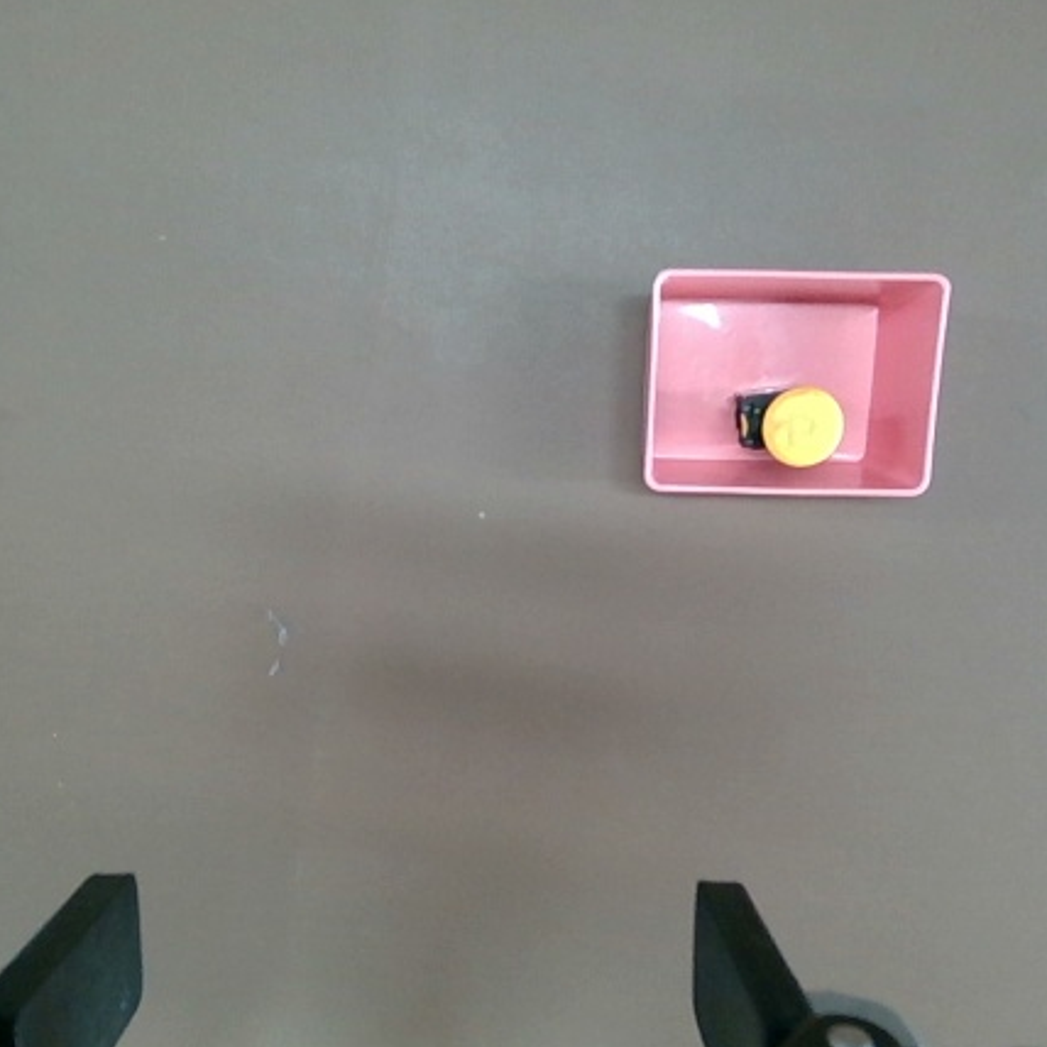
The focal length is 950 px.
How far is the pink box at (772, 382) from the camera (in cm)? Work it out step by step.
Actual size ≈ 14.9 cm
Edge pixels: (649, 379), (938, 387)
Apparent size = √((938 - 649)² + (387 - 379)²) = 289 px
Depth = focal length · actual size / apparent size = 950 · 14.9 / 289 = 49.0 cm
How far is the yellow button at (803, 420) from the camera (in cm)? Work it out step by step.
Actual size ≈ 3.7 cm
Edge pixels: (803, 387), (803, 466)
Apparent size = 466 - 387 = 79 px
Depth = focal length · actual size / apparent size = 950 · 3.7 / 79 = 44.5 cm
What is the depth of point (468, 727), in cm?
58.1
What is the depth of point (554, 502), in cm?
55.2
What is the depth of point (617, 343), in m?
0.53
